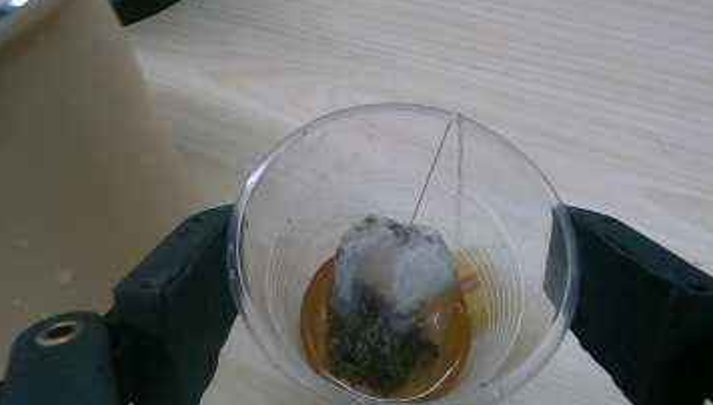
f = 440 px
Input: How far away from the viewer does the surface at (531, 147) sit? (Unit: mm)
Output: About 224 mm
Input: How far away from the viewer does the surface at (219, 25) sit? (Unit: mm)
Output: About 290 mm
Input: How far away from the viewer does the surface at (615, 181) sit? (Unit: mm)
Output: About 211 mm
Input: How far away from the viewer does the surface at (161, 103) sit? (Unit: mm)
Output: About 250 mm
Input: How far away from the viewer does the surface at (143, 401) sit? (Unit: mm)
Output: About 68 mm
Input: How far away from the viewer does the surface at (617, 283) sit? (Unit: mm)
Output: About 76 mm
